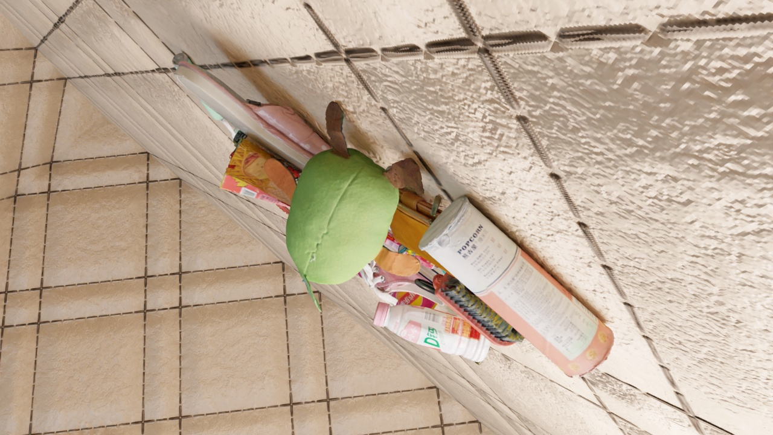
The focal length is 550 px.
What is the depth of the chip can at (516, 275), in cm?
57.6
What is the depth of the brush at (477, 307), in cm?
75.9
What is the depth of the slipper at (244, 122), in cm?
72.9
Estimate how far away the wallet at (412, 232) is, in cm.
67.5
